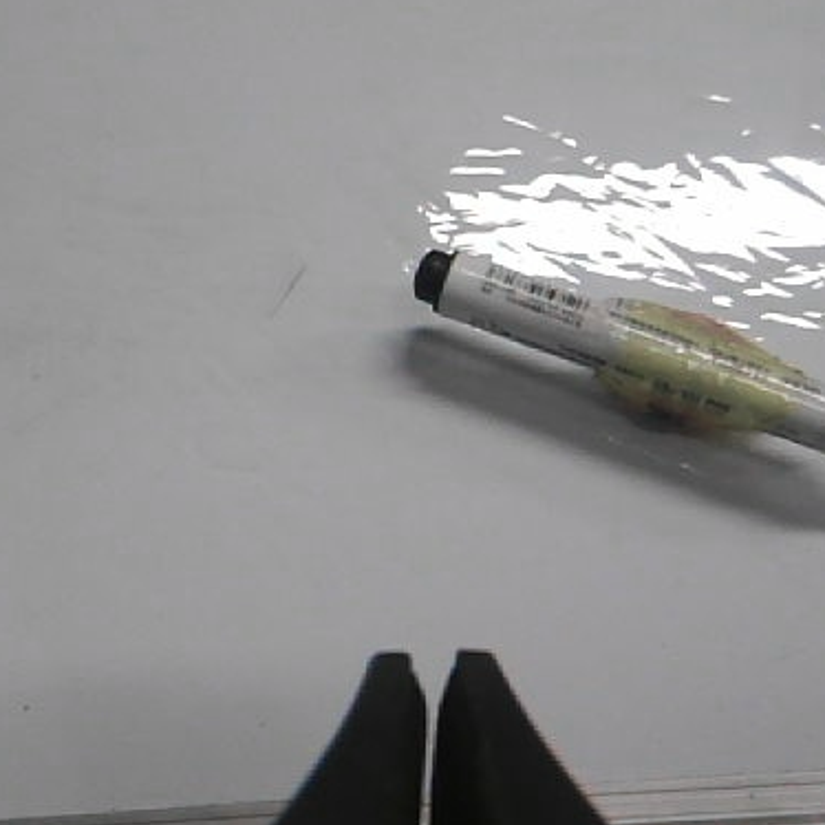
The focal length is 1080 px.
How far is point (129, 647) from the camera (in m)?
0.251
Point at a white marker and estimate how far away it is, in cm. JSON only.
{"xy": [676, 360], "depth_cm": 25.1}
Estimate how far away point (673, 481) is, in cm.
26.7
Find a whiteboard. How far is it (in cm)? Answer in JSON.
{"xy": [58, 422], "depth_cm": 26.8}
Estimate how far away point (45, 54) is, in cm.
30.4
